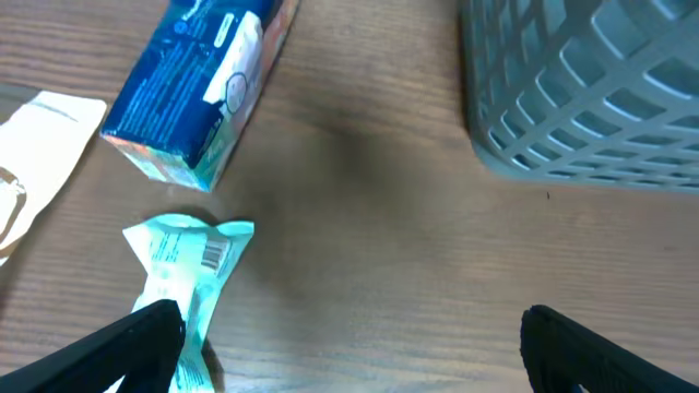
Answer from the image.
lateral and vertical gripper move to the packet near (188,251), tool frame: 0.100 m left and 0.053 m down
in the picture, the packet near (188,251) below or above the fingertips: above
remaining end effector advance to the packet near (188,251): 0.109 m
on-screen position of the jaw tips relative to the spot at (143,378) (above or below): above
